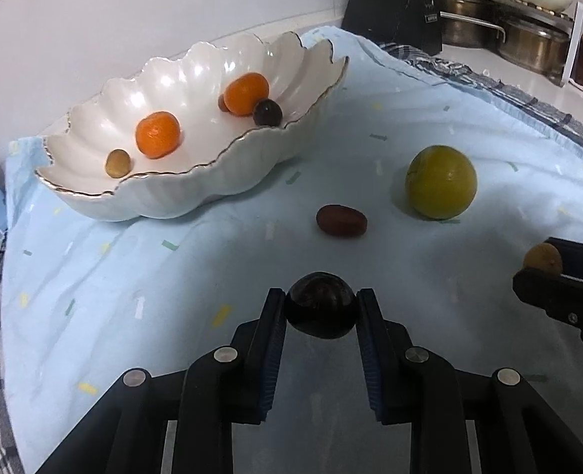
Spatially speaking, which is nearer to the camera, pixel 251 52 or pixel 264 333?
pixel 264 333

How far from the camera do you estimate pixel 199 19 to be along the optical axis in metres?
0.328

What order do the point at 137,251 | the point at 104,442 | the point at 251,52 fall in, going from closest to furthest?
the point at 104,442
the point at 137,251
the point at 251,52

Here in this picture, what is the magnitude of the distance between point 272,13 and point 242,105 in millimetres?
253

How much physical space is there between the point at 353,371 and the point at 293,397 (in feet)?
0.103

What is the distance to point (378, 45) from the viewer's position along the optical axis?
1.350 ft

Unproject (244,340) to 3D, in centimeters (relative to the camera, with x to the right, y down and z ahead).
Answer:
(-1.5, 3.3, 9.4)

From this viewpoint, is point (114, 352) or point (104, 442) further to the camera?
point (114, 352)

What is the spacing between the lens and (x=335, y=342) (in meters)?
0.148

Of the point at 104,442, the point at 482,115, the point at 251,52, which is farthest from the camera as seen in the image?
the point at 251,52

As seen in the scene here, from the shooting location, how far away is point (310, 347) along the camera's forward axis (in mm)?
149

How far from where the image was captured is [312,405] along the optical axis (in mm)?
130

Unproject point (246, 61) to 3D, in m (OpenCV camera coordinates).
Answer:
(-0.057, -0.203, 0.316)

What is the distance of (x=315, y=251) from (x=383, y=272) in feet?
0.140

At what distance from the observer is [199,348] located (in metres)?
0.154

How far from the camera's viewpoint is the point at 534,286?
107 mm

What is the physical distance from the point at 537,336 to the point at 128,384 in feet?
0.618

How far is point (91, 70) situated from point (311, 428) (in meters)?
0.411

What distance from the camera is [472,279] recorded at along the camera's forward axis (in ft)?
0.512

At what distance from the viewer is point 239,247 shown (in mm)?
194

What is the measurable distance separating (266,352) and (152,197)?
0.365 feet

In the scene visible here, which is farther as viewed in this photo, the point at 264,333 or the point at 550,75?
the point at 550,75

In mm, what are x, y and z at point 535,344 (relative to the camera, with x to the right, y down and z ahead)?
(131, 62, 122)
